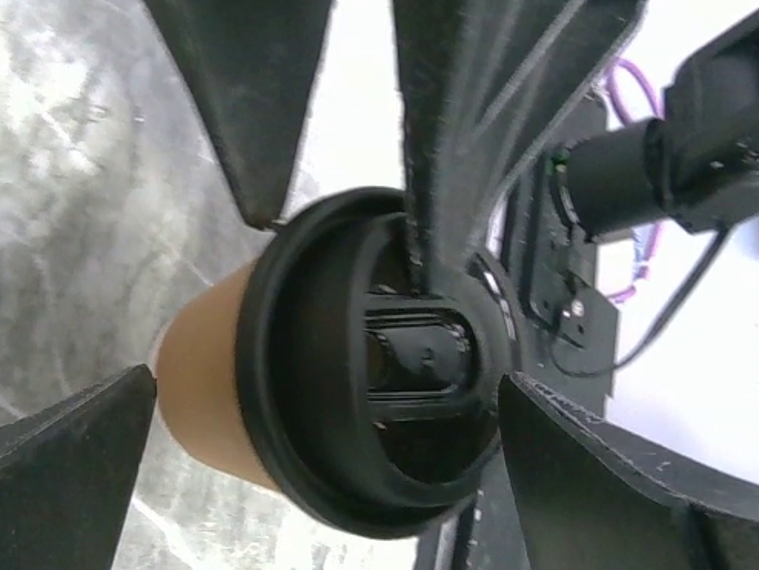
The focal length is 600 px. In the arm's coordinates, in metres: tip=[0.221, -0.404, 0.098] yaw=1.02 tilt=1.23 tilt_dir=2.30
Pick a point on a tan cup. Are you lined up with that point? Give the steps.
Tan cup: pixel (197, 354)
Going straight down, the gripper lands at: (322, 384)
Offset right in the picture ≈ -0.020 m
Offset up in the picture ≈ 0.009 m
Picture right, in the arm's axes = (cos(yaw), sin(yaw)) = (cos(1.02), sin(1.02)) = (0.523, 0.852)
Picture up, in the arm's axes = (-sin(yaw), cos(yaw)) = (-0.852, 0.523)
Move = offset right × picture right + offset up × picture up = -0.020 × (0.523, 0.852) + 0.009 × (-0.852, 0.523) = (-0.018, -0.012) m
Target = tip + move = (0.221, -0.404) + (-0.018, -0.012) = (0.203, -0.416) m
Distance to move = √((-0.018)² + (-0.012)²) = 0.022 m
Lined up (within 0.02 m)? 0.022 ≥ 0.02, so no
